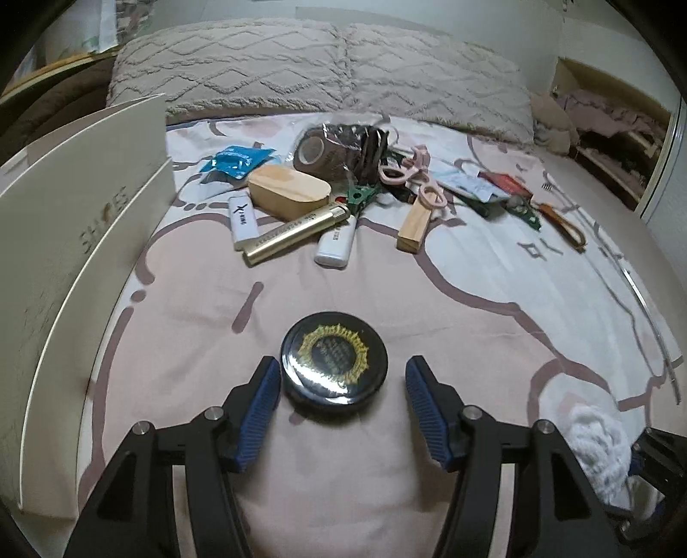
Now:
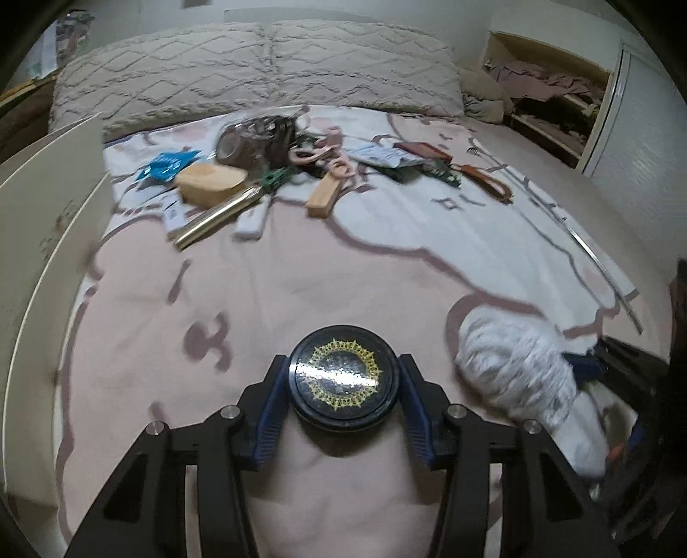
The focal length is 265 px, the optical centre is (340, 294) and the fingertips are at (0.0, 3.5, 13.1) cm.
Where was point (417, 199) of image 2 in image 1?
[504, 242]
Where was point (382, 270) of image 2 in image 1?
[474, 325]
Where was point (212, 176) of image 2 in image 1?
[291, 183]
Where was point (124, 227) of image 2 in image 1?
[183, 223]
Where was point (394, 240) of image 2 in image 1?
[485, 290]
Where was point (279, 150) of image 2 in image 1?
[367, 165]
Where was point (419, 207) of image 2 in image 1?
[507, 251]
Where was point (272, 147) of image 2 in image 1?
[360, 161]
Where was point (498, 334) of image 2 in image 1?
[572, 408]
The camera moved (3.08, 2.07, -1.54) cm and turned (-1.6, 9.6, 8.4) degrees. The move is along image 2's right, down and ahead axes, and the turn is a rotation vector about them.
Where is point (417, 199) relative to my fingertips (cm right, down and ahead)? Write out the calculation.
Same point in image 1: (504, 242)
Lens distortion: too large to triangulate
Estimated depth ~ 25.1 cm
Right of the camera ~ 7.9 cm
Down from the camera ~ -9.7 cm
From the fingertips = (right, down, depth) - fingertips = (7.9, -9.7, 25.1) - (0.0, 3.5, 13.1) = (7.9, -13.2, 12.0) cm
If I closed now, would that point be between the fingertips? no
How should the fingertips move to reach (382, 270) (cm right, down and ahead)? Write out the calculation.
Same point in image 1: (474, 325)
Lens distortion: too large to triangulate
Estimated depth ~ 17.6 cm
Right of the camera = (x - centre x) * depth / focal length = (382 - 340) * 17.6 / 265 = 2.8 cm
Down from the camera = (y - centre y) * depth / focal length = (270 - 294) * 17.6 / 265 = -1.6 cm
From the fingertips = (right, down, depth) - fingertips = (2.8, -1.6, 17.6) - (0.0, 3.5, 13.1) = (2.8, -5.1, 4.5) cm
If I closed now, would that point be between the fingertips? no
